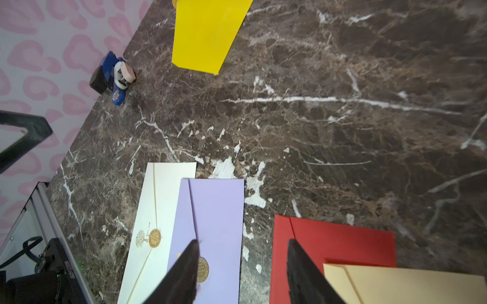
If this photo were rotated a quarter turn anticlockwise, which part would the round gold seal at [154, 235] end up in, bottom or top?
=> bottom
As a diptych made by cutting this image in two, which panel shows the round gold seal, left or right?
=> left
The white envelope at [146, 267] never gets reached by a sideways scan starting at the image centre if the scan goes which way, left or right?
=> right
